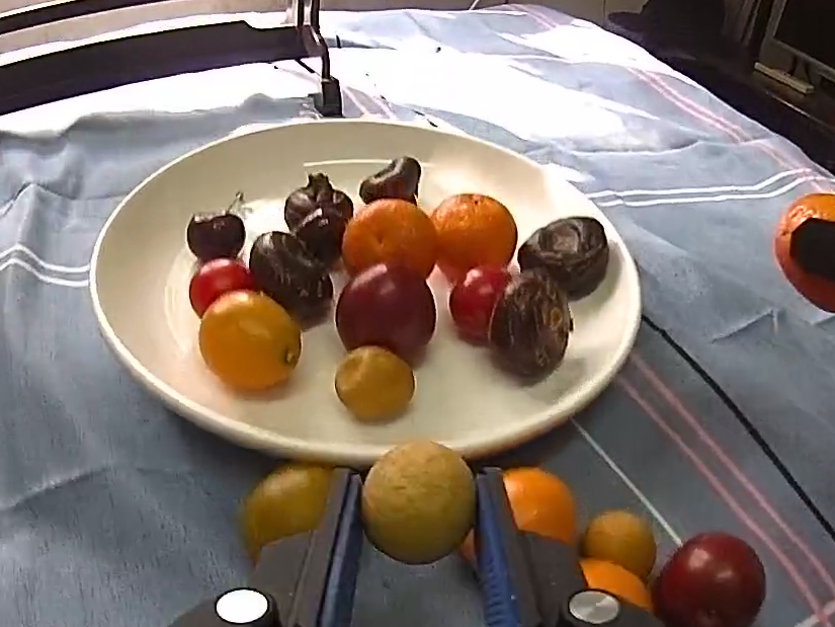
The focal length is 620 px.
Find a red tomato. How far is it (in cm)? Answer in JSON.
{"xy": [222, 277], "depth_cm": 25.3}
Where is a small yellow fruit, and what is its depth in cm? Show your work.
Position in the image: (419, 500)
Opposite edges: (384, 552), (451, 451)
Span in the image = √((451 − 384)² + (552 − 451)²) = 121 px
Physical span ≈ 2.3 cm
Depth = focal length × physical span / span in the image = 620 × 2.3 / 121 = 11.8 cm
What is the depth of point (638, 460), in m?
0.24
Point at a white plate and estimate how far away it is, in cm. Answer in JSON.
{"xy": [470, 404], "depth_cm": 24.9}
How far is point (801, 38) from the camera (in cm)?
128.0
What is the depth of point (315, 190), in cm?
31.8
